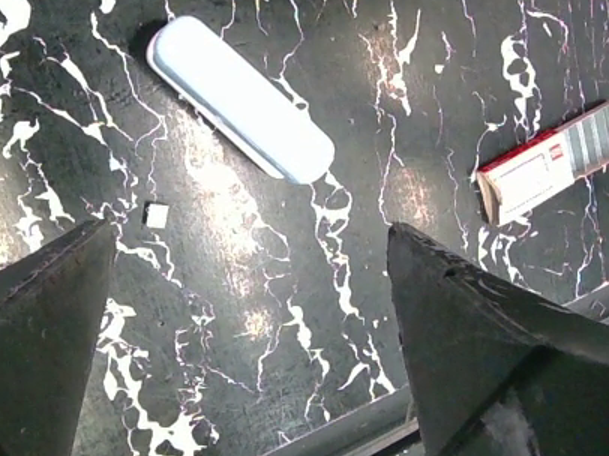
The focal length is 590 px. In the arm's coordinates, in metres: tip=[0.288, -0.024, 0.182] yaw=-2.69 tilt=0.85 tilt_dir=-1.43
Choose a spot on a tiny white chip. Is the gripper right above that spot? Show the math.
Tiny white chip: at (156, 212)
Spot straight below the gripper: (141, 169)
Error right in the picture ≈ 0.008 m
Error up in the picture ≈ -0.023 m
Picture right, in the arm's axes = (cos(yaw), sin(yaw)) = (cos(-2.69), sin(-2.69)) = (-0.900, -0.436)
Picture up, in the arm's axes = (-sin(yaw), cos(yaw)) = (0.436, -0.900)
Move = error right × picture right + error up × picture up = 0.008 × (-0.900, -0.436) + (-0.023) × (0.436, -0.900) = (-0.017, 0.017) m
New position = tip + move = (0.288, -0.024) + (-0.017, 0.017) = (0.271, -0.007) m
Distance to move = √((-0.017)² + 0.017²) = 0.024 m
Lined up (within 0.02 m)? 0.024 ≥ 0.02, so no
